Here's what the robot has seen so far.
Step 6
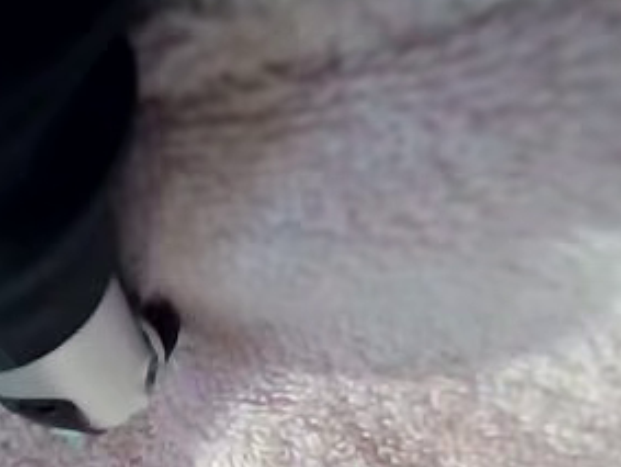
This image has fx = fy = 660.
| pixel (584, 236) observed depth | 133 mm. |
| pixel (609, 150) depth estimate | 125 mm. |
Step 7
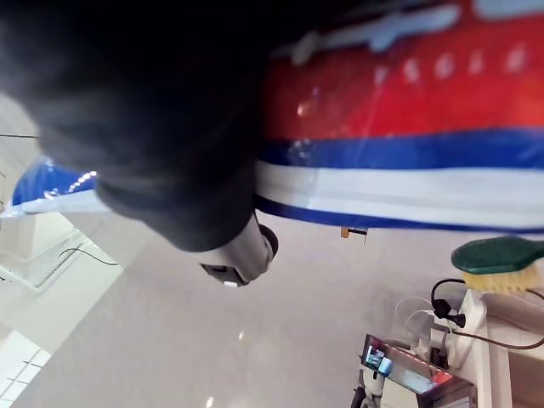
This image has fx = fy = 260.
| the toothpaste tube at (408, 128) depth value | 54 mm. |
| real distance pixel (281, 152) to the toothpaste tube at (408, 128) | 29 mm. |
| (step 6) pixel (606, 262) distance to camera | 136 mm. |
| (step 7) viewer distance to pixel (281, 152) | 69 mm. |
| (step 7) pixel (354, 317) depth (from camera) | 1015 mm. |
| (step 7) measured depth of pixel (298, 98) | 61 mm. |
